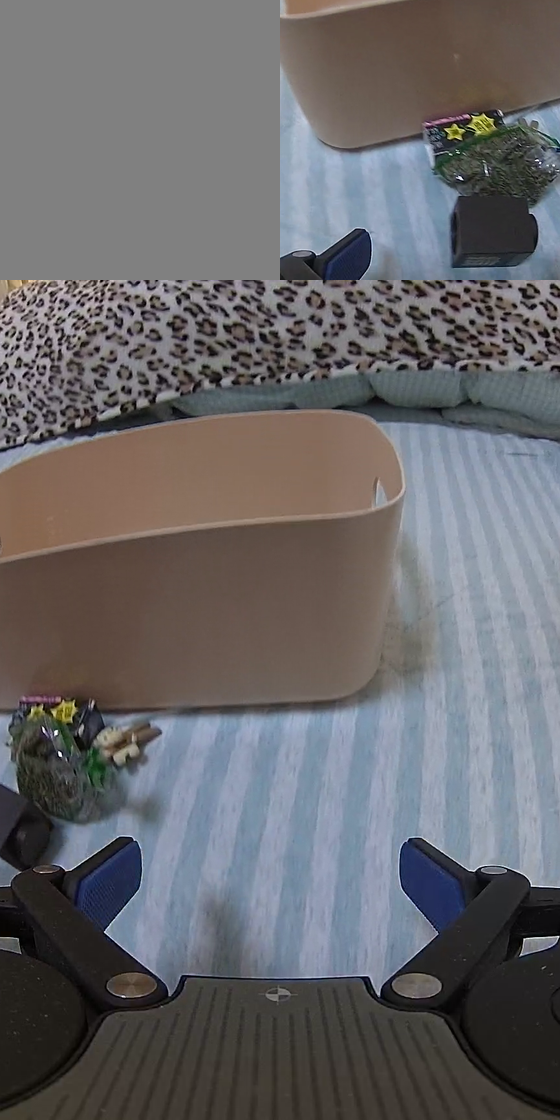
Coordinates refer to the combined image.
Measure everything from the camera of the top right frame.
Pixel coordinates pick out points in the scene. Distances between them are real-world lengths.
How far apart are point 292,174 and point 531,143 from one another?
0.149 m

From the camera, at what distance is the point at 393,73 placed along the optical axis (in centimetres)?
17.8

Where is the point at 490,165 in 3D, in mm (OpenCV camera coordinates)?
(38, 14, 189)

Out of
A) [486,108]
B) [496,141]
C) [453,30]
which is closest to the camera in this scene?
[453,30]

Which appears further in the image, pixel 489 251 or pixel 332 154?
pixel 332 154

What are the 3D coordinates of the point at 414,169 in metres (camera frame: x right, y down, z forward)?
(-0.004, 0.018, 0.224)

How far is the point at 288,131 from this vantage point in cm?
24.0

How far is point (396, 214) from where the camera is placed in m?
0.207

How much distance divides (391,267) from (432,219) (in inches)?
1.47

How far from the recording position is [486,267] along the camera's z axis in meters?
0.188

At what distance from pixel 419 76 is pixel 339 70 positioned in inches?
1.69

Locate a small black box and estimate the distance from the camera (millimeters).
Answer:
[491,239], 169 millimeters

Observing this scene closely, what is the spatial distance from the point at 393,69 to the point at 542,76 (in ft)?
0.330

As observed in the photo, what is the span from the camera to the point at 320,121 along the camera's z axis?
0.678 feet

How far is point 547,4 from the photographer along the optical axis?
0.165 meters

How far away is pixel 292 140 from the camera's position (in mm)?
236

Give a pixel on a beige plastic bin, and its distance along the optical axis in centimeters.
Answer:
[464,42], 17.3 centimeters

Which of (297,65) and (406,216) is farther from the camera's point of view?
(406,216)

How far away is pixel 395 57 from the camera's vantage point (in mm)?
170
